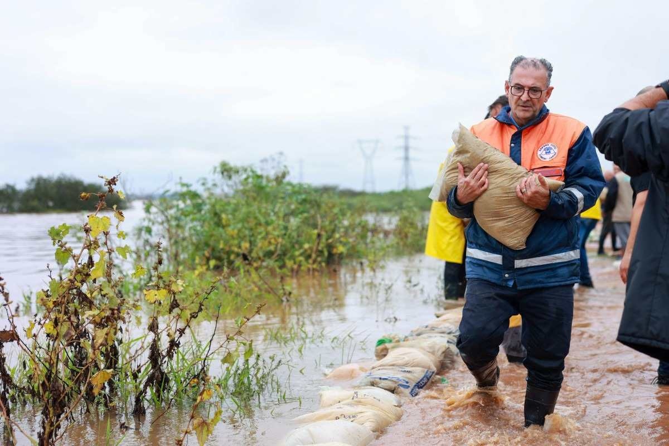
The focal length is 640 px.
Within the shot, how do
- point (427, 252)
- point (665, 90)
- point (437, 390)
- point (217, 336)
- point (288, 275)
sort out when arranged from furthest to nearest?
point (288, 275) → point (427, 252) → point (217, 336) → point (437, 390) → point (665, 90)

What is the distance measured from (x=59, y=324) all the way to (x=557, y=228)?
2.24 meters

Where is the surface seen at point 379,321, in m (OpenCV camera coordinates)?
(0.42, 0.91, 5.95)

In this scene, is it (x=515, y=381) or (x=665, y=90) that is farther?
(x=515, y=381)

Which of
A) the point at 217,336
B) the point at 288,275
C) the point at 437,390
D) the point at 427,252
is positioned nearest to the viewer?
the point at 437,390

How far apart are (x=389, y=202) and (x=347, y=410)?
2459 cm

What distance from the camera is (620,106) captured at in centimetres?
239

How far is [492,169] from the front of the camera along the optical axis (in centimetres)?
292

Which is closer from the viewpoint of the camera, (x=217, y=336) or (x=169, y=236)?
(x=217, y=336)

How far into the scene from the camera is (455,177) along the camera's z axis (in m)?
3.05

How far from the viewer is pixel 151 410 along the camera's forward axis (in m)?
3.41

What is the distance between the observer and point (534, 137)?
3000mm

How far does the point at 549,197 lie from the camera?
279cm

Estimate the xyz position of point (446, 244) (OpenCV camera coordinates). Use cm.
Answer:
(102, 20, 584)

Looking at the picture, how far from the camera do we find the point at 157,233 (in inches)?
374

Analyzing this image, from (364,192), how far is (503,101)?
25141 mm

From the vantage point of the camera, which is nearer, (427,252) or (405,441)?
(405,441)

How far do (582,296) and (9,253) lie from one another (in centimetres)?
1005

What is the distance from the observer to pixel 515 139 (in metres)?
3.03

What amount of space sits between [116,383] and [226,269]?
3.88ft

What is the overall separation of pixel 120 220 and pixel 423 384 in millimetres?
2085

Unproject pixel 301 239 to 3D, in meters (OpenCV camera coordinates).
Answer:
(-0.45, 0.23, 8.86)

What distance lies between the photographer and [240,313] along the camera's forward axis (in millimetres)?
6008
